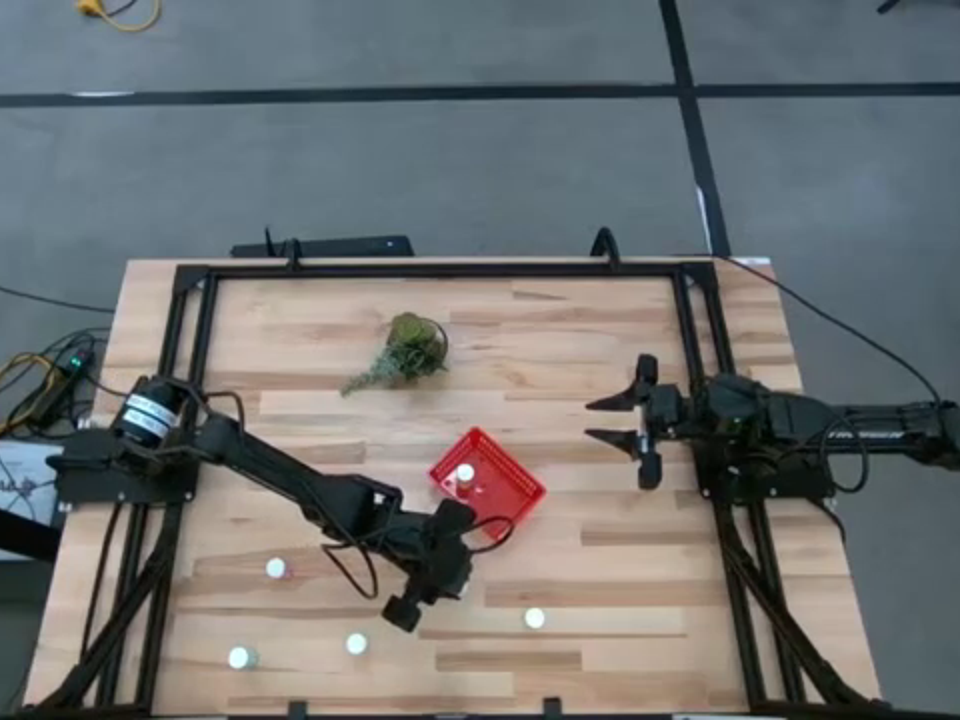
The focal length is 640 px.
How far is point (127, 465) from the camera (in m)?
0.897
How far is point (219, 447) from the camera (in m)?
0.668
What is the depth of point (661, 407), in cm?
82.9
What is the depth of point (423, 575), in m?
0.809
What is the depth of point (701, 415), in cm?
86.5
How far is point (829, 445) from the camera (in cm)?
88.5
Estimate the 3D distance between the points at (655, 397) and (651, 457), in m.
0.083
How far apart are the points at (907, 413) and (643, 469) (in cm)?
34.4
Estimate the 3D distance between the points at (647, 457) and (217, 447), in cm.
54.8
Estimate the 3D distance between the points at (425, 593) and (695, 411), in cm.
43.9
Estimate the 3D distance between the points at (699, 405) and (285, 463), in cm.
55.6
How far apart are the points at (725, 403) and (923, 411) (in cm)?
27.1
